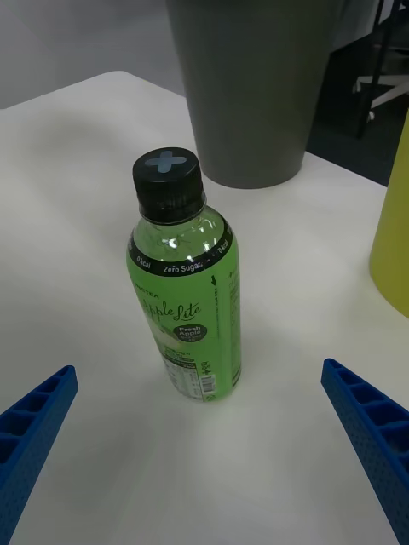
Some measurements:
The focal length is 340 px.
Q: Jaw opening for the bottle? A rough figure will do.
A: 6 cm
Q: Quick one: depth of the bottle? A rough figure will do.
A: 17 cm
